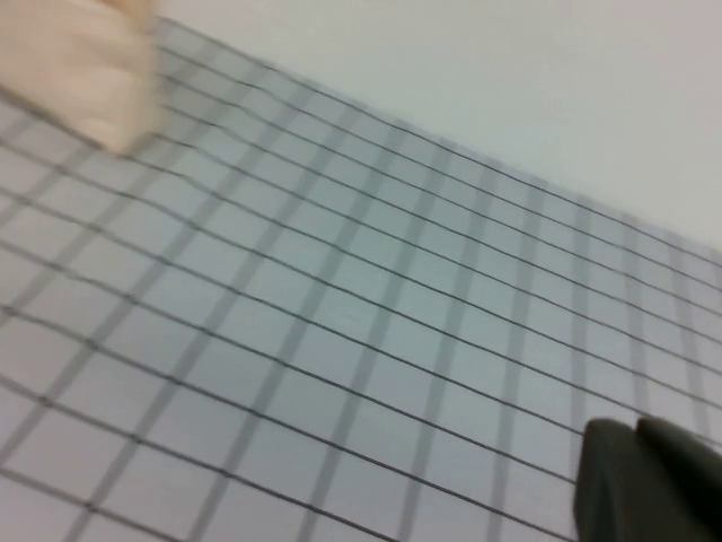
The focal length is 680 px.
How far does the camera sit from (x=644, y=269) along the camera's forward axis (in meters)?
0.689

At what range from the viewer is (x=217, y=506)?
0.361 meters

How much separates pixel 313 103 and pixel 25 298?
36.6 cm

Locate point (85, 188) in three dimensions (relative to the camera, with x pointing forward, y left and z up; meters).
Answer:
(0.481, 0.187, 0.064)

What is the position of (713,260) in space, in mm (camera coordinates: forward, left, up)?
(756, -399, 20)

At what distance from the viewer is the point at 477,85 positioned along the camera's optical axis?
677 millimetres

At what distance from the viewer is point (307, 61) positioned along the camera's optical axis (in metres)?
0.693

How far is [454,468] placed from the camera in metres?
0.432

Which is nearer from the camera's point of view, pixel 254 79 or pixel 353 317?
pixel 353 317

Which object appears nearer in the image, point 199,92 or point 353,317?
point 353,317

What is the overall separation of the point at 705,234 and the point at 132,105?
602 mm

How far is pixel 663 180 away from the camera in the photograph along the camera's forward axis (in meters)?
0.710

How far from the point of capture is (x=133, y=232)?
0.471m

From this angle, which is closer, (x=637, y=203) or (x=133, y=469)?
(x=133, y=469)

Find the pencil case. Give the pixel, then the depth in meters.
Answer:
(85,68), 0.491 meters

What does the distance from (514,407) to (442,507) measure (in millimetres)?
110

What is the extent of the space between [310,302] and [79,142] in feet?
0.692

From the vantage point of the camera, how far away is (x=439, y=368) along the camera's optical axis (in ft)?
1.604
